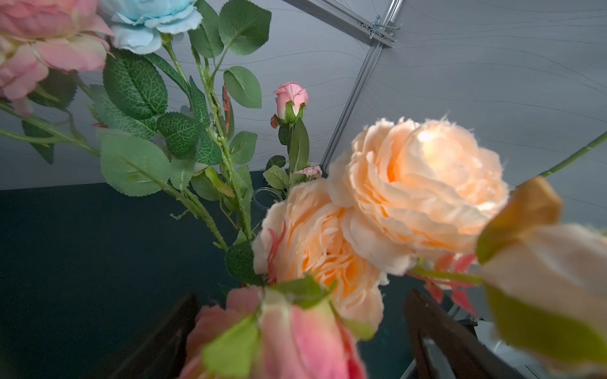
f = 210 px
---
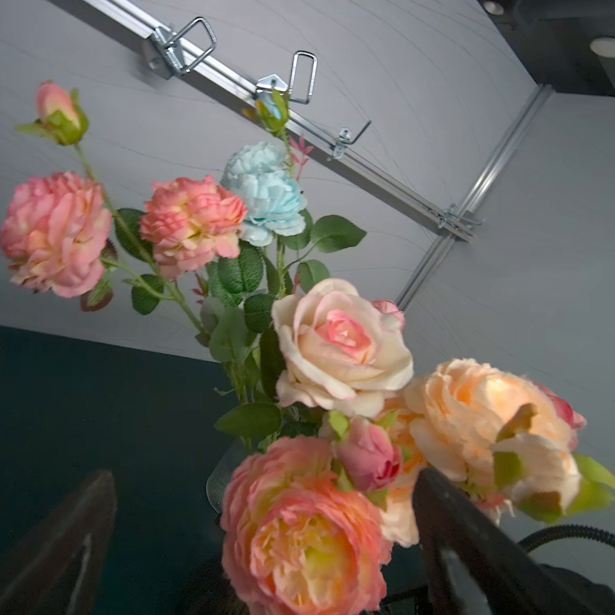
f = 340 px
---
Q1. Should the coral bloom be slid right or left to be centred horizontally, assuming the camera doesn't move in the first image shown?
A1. Left.

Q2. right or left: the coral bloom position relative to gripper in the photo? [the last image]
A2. Left.

